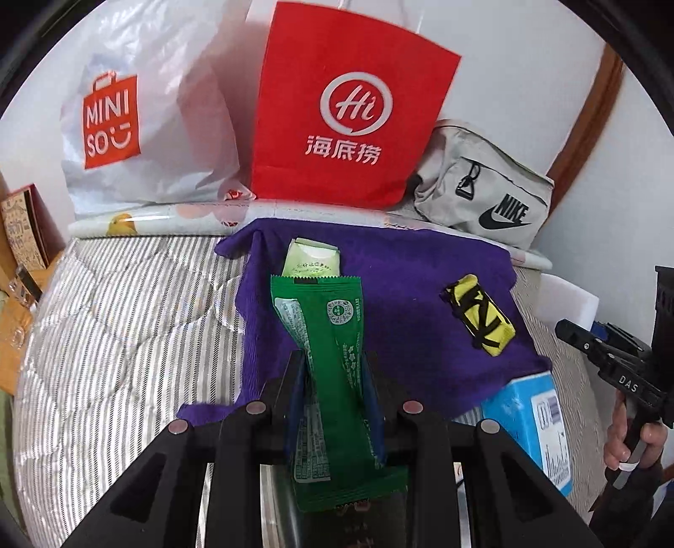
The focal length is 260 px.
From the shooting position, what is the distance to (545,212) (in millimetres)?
387

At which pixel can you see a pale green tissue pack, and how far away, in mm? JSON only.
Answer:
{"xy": [312, 258], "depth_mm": 250}

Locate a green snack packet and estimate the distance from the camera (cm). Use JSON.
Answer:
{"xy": [332, 358], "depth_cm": 12.0}

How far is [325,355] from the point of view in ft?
0.40

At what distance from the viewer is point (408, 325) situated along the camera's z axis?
0.872ft

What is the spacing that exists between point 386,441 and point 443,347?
0.711 ft

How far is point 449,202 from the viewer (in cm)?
35.6

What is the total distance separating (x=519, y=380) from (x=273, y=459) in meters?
0.24

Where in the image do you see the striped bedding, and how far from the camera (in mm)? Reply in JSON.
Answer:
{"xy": [126, 316], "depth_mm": 192}

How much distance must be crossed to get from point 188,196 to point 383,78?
0.855 ft

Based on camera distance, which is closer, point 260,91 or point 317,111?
point 260,91

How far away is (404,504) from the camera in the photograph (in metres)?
0.11

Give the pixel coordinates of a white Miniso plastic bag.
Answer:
(138, 122)

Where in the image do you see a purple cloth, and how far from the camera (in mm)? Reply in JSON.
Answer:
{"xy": [400, 304], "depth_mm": 280}

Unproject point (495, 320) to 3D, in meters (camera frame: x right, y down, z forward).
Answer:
(0.201, 0.034, 0.275)

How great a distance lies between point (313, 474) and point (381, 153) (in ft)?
1.12

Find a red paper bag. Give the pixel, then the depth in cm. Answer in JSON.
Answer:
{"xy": [349, 106], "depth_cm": 24.2}

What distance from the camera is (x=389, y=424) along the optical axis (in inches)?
2.86

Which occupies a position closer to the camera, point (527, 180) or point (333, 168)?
point (333, 168)

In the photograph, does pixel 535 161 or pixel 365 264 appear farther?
pixel 535 161

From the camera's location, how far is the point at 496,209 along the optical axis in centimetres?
35.2

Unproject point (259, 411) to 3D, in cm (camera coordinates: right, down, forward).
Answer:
(-2.4, 3.9, 7.6)

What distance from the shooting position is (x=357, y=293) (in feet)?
0.48
